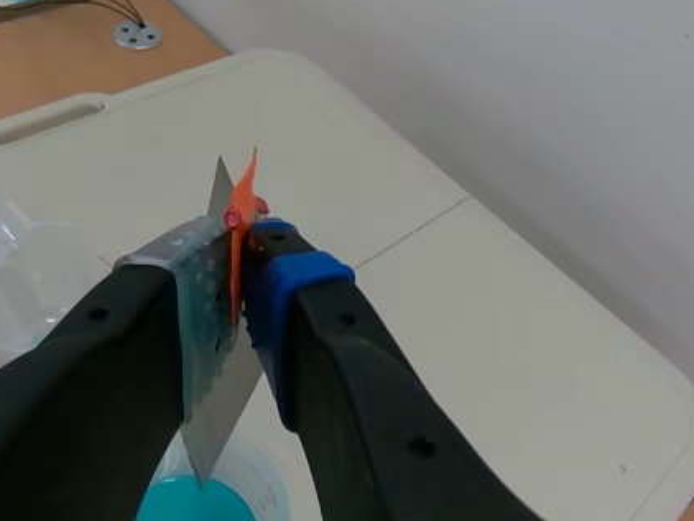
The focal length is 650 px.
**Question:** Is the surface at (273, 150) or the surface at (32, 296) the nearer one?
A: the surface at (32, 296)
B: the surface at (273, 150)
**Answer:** A: the surface at (32, 296)

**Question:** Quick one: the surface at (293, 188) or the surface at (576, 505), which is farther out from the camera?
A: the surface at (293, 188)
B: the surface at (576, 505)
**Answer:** A: the surface at (293, 188)

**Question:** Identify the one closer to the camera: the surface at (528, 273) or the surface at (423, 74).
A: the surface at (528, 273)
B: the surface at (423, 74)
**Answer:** A: the surface at (528, 273)

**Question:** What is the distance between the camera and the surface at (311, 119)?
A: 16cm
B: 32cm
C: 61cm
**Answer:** C: 61cm

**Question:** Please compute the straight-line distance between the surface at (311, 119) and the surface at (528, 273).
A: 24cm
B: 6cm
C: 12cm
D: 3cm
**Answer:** A: 24cm

